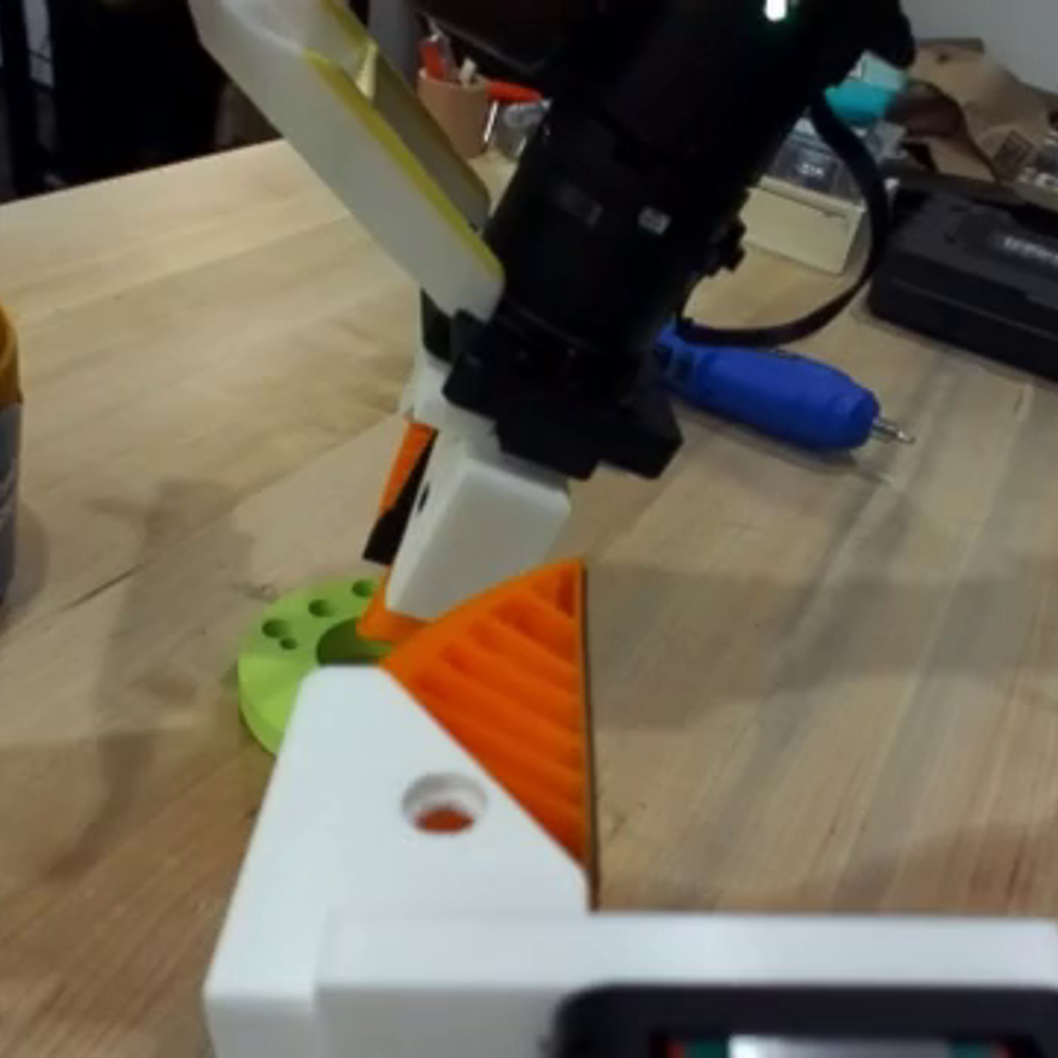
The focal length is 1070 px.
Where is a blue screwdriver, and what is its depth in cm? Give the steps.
Location: (771, 392)
Opposite edges: (770, 437), (797, 356)
Apparent size = sqrt((797 - 770)^2 + (437 - 356)^2) = 85 px
True size: about 4.9 cm
Depth = focal length * true size / apparent size = 1070 * 4.9 / 85 = 61.7 cm
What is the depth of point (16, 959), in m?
0.289
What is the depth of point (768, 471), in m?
0.584
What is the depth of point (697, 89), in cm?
24.3
